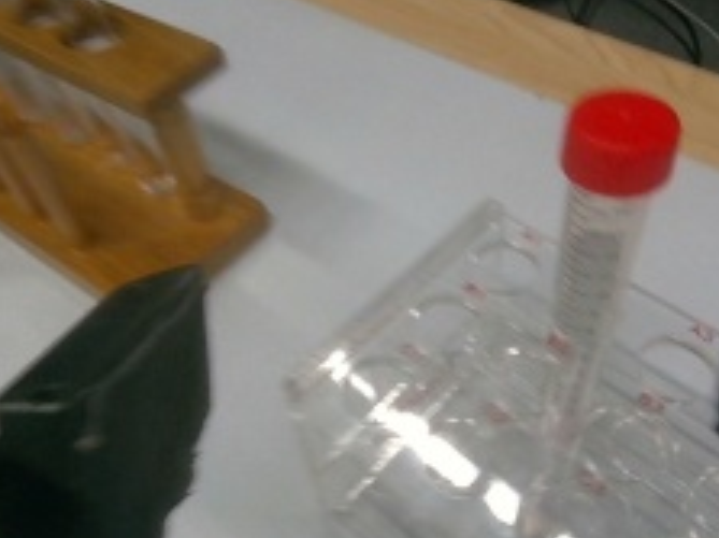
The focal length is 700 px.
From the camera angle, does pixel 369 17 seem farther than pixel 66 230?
Yes

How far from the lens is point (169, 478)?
7.8 cm

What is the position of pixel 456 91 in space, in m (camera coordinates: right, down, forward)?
(0.049, -0.088, 0.346)

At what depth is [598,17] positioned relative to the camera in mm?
1521

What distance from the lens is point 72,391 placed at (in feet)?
0.21

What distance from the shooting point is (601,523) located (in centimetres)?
13.5

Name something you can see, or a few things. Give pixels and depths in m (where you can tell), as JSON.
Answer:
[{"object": "clear plastic rack", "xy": [423, 430]}, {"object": "wooden rack", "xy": [37, 43], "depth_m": 0.242}]

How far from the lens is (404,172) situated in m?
0.31

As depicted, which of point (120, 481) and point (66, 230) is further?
point (66, 230)

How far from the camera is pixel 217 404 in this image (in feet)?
0.79

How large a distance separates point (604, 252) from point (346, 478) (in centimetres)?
11.0

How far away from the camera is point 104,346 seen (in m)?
0.07

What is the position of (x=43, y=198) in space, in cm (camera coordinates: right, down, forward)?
(-11.2, -2.5, 25.6)

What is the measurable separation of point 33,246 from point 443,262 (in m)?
0.18

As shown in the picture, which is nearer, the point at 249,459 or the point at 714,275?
the point at 249,459

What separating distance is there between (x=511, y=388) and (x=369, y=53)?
0.863 feet

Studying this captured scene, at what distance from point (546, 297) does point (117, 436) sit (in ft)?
0.41

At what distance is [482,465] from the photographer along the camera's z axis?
0.14 m
